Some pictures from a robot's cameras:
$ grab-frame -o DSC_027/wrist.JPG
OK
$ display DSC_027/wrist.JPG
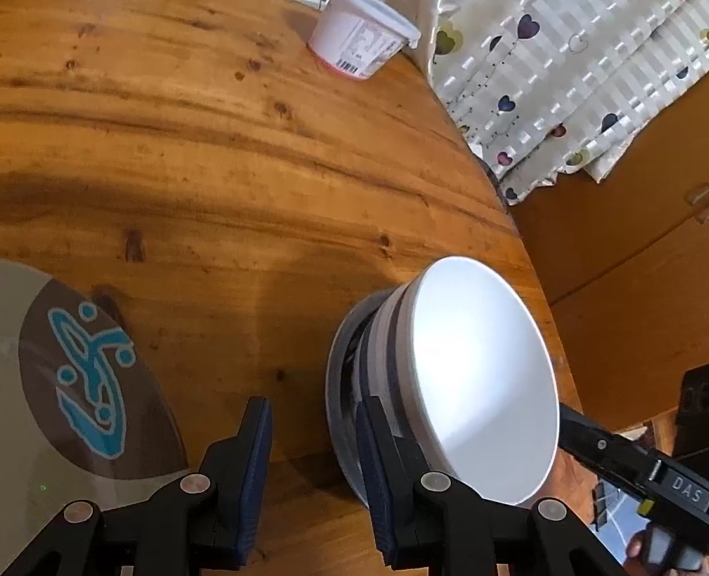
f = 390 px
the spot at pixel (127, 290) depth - 15.4cm
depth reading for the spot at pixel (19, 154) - 14.2cm
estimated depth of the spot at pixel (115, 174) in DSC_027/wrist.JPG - 17.4cm
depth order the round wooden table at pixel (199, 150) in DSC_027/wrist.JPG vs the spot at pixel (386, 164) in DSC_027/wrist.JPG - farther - the spot at pixel (386, 164) in DSC_027/wrist.JPG
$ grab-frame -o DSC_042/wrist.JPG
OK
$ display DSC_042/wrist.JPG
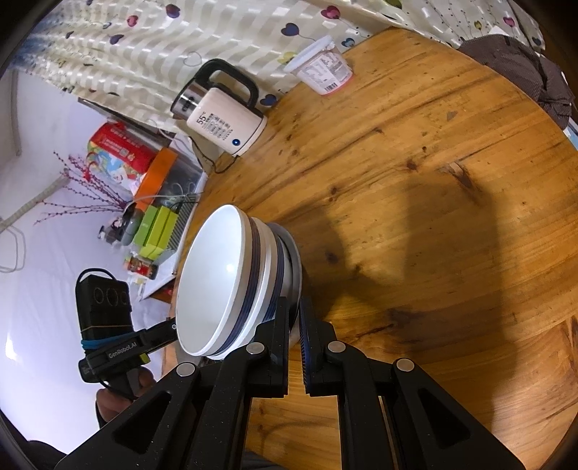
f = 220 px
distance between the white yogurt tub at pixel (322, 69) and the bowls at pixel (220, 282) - 36.3cm
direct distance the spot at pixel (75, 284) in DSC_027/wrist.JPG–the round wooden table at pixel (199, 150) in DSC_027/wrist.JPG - 11.8cm
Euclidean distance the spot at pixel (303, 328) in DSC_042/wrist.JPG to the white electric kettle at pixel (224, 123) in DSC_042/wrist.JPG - 52.2cm
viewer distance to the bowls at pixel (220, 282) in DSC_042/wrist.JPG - 17.9cm
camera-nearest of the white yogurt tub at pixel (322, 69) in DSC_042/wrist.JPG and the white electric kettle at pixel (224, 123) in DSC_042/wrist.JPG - the white yogurt tub
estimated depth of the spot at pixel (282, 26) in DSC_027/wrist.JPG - 39.1cm
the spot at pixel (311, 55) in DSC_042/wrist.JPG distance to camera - 25.9cm
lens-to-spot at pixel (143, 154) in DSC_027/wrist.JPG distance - 19.2cm
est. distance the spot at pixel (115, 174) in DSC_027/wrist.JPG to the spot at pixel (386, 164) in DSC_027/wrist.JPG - 23.3cm
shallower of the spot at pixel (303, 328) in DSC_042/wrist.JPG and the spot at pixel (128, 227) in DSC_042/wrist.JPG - the spot at pixel (303, 328) in DSC_042/wrist.JPG
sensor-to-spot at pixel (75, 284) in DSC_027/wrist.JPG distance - 13.9cm
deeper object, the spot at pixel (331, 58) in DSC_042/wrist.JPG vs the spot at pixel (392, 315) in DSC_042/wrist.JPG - the spot at pixel (331, 58) in DSC_042/wrist.JPG
